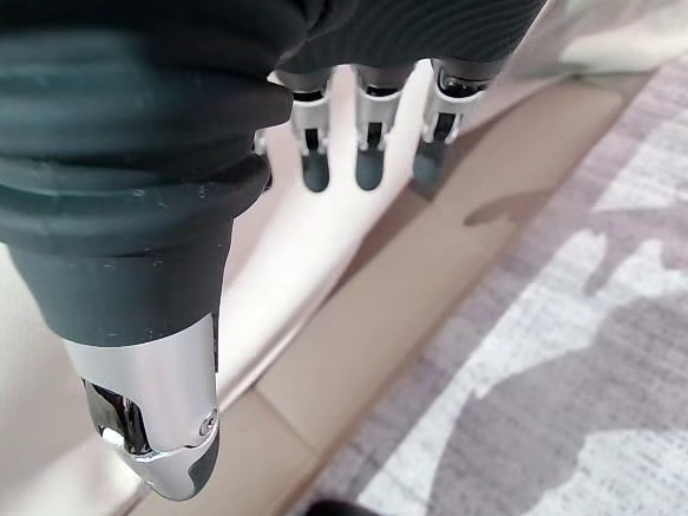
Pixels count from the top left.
Query: Does the gap between the lens and the spot at pixel (x=43, y=207) exceed 3 in?
Result: No
Query: I need to know: is the spot at pixel (x=37, y=429) over 3.3 in from the camera?
Result: Yes
Query: From where this photo was taken, how far away is the spot at pixel (x=385, y=347)? Roughly is fine.
Result: 12 in
